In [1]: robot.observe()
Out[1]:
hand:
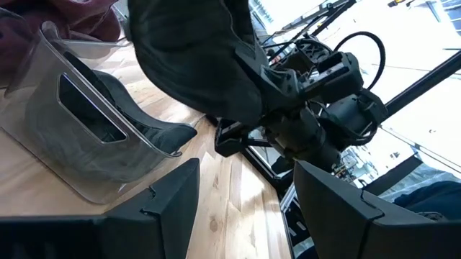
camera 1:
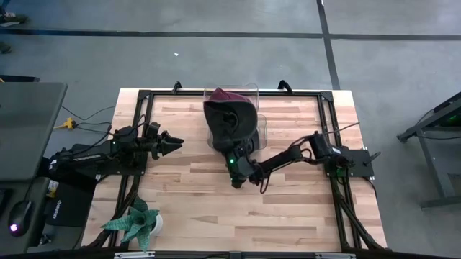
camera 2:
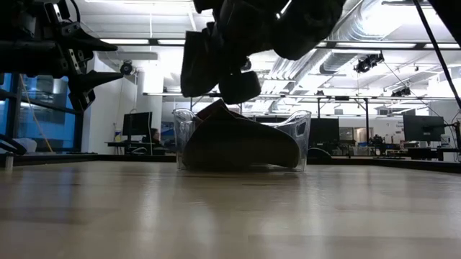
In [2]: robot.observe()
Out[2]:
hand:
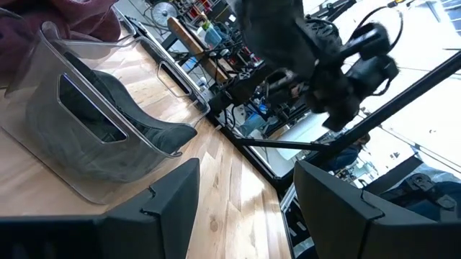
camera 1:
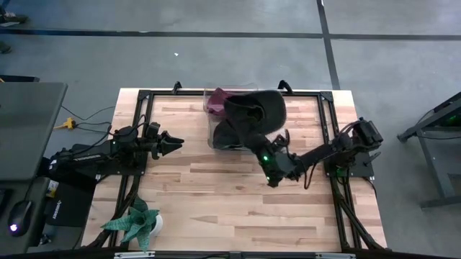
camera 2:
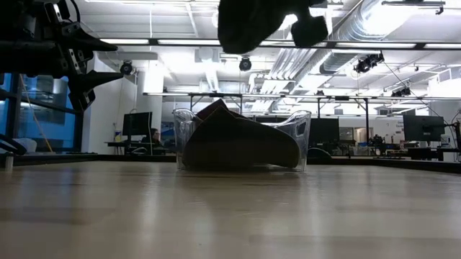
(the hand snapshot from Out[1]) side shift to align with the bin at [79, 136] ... Left by 15.4 cm
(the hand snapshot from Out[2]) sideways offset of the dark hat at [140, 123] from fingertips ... Left by 16.2 cm
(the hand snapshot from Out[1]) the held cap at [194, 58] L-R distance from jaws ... Left by 4.4 cm
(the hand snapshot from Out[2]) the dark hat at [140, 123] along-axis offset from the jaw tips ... 26.8 cm
